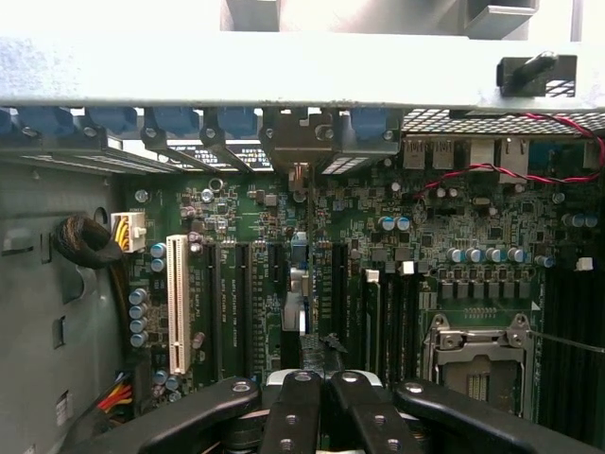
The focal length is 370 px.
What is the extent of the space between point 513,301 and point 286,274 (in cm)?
15.3

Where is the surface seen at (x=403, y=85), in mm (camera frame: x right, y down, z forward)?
(24, -35, 88)

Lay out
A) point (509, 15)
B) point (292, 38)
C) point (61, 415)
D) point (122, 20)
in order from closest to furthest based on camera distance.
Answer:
point (292, 38) → point (61, 415) → point (509, 15) → point (122, 20)

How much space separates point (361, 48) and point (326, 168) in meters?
0.112

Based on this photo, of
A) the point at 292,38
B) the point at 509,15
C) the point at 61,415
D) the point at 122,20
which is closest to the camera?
the point at 292,38

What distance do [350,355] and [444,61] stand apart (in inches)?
7.80

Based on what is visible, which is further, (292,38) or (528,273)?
(528,273)

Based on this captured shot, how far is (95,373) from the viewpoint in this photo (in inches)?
8.36

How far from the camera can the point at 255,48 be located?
86 millimetres

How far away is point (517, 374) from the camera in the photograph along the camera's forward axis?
0.823 feet

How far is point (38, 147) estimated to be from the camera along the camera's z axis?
128 mm

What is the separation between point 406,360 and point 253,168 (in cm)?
16.0

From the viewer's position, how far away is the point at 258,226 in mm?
239

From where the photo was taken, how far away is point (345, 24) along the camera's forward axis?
247 mm

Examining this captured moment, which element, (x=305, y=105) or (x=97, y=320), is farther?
(x=97, y=320)

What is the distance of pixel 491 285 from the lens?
24.3 cm

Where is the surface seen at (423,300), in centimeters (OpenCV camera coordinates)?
(8.0, 4.6, 24.5)

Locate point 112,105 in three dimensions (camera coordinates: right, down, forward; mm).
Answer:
(-46, -30, 89)

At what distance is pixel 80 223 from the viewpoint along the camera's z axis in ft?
0.593

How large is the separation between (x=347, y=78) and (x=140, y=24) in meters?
0.217

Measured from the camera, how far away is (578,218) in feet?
0.795

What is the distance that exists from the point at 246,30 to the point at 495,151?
173 mm

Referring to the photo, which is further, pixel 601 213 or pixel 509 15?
pixel 601 213
